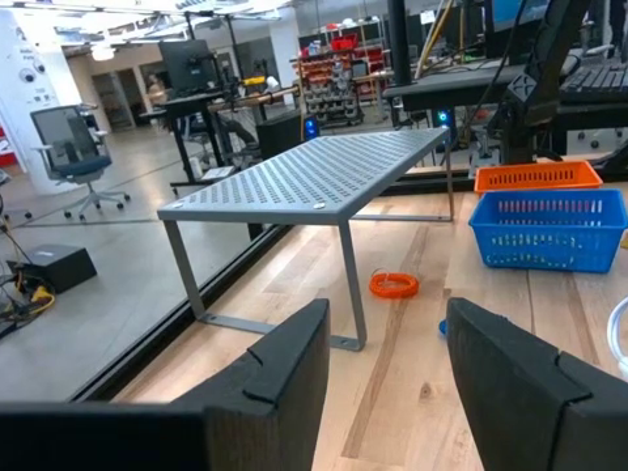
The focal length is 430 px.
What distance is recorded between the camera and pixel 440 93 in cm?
107.5

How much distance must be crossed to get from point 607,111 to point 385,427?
91.4 centimetres

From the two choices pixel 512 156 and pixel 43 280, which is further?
pixel 43 280

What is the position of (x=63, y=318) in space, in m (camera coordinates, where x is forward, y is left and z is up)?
(2.523, 1.418, -0.473)

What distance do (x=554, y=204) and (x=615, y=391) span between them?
0.501 metres

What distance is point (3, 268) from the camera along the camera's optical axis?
322.6cm

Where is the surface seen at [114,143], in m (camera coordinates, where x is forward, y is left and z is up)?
(5.290, 2.374, 1.105)

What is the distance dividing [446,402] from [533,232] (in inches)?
8.24

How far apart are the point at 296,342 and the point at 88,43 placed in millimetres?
5377

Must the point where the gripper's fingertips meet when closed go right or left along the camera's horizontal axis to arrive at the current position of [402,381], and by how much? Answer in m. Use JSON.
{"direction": "right", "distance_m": 0.051}

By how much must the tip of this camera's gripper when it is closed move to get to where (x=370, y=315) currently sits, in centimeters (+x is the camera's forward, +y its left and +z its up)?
(32.2, -3.9, -6.2)

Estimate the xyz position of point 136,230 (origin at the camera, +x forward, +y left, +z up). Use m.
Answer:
(3.808, 1.524, 0.039)

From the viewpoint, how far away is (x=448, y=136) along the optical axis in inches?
22.03

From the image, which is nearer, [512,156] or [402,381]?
[402,381]

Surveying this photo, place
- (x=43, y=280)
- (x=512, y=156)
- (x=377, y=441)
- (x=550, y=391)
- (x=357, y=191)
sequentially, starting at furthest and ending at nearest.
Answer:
(x=43, y=280)
(x=512, y=156)
(x=357, y=191)
(x=377, y=441)
(x=550, y=391)

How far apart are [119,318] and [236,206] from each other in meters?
2.249

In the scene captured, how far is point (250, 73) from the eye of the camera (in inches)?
171.89

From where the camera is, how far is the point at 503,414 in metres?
0.073

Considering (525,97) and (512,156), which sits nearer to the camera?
(525,97)

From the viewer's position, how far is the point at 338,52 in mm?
4008

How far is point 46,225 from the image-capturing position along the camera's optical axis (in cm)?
440.8

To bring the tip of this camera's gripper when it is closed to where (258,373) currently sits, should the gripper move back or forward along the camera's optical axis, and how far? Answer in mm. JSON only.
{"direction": "back", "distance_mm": 41}

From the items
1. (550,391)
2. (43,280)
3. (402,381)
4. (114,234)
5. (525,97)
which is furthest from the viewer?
(114,234)

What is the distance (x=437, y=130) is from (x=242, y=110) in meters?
4.156

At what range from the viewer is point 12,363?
217.9cm

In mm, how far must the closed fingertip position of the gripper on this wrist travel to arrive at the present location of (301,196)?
286

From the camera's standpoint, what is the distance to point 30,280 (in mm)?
2930
